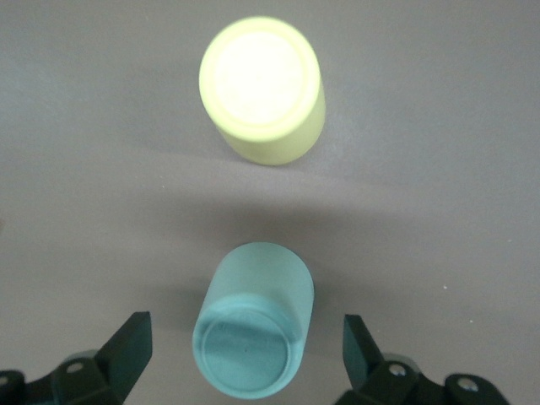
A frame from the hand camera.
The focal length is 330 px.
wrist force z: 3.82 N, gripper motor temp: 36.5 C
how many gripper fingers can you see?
Two gripper fingers are visible.
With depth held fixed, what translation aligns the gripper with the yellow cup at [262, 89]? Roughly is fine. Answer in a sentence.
Move 0.01 m right and 0.11 m up.
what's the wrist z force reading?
The wrist z force reads 3.82 N.
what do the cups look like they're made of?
They look like plastic.
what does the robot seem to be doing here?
It seems to be lining up its gripper to grab the blue cup.
